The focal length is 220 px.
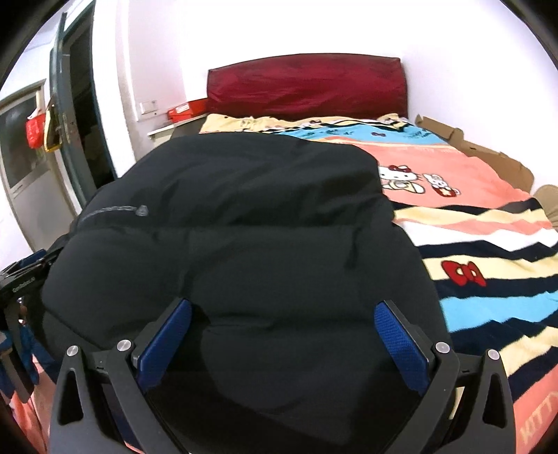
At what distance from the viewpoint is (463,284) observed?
0.196 m

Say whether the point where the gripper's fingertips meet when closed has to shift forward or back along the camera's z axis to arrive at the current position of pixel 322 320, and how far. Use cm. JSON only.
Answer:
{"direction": "back", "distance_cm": 2.0}

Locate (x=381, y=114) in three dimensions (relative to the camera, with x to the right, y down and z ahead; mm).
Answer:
(677, -864, 1216)

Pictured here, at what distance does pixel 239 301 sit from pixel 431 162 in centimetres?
77.1

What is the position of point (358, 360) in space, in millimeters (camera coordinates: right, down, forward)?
(39, 64, 96)

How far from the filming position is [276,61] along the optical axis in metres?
1.129

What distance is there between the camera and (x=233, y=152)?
0.606 feet

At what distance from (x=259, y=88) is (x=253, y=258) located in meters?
1.539

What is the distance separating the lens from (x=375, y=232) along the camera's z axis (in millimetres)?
141

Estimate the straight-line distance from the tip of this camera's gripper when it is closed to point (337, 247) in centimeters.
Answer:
4.4

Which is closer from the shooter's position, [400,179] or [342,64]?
[400,179]

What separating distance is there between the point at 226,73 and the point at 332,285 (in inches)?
67.36

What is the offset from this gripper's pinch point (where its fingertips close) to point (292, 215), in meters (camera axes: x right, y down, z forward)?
(0.005, -0.051, 0.013)

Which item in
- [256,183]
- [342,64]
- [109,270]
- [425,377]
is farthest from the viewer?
[342,64]

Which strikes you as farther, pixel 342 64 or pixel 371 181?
pixel 342 64

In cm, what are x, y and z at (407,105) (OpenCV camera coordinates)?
(91.4, -98.0, 117.2)

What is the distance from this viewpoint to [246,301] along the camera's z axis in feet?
0.363

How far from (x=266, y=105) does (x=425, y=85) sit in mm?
1084

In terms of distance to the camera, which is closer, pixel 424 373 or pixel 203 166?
pixel 424 373

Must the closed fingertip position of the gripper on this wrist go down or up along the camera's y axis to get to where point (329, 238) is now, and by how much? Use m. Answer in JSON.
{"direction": "up", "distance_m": 0.036}

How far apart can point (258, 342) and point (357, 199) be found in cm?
12.5

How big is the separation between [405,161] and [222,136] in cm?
63.9

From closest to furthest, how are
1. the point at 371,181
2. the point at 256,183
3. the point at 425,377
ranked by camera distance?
the point at 425,377
the point at 256,183
the point at 371,181

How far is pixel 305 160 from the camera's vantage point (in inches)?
7.01

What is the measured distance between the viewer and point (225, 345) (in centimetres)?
9.9

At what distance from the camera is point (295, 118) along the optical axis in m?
1.326

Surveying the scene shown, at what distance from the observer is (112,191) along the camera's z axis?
5.92 inches
